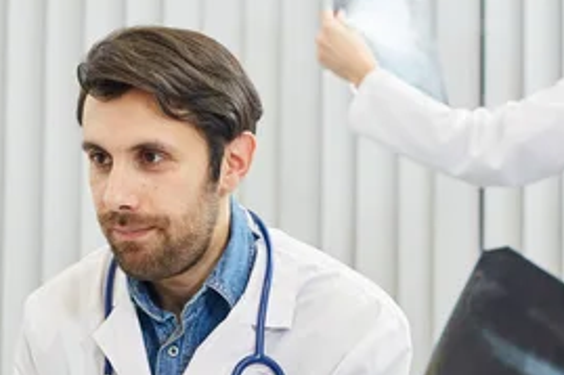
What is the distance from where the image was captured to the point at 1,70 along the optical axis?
2.53 metres

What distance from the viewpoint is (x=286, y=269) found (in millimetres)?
1396

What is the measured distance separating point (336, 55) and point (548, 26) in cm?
69

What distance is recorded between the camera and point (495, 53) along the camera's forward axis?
8.18ft

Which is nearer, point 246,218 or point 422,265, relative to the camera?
point 246,218

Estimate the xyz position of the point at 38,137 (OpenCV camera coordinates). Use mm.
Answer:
(-503, -104, 2527)

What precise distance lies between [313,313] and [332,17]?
754 millimetres

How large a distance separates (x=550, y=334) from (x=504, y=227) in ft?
2.07

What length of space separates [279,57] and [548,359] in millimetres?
951

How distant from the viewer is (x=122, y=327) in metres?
1.36

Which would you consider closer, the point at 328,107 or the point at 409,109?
the point at 409,109

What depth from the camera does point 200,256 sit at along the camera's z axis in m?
1.39

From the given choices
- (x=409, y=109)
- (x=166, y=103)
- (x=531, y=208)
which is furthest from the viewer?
(x=531, y=208)

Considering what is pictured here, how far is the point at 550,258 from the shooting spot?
2463 mm

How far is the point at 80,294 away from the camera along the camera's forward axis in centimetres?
145

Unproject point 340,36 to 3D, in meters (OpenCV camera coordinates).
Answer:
(0.09, -0.24, 1.98)

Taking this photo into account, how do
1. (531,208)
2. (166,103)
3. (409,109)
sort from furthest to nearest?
1. (531,208)
2. (409,109)
3. (166,103)

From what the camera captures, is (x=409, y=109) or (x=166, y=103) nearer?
(x=166, y=103)

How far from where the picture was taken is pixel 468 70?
250 cm

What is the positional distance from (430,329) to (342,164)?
1.25ft

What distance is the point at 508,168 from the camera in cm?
178

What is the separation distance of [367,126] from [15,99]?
0.92 meters

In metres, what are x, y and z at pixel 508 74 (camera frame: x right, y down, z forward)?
(0.46, -0.23, 2.49)
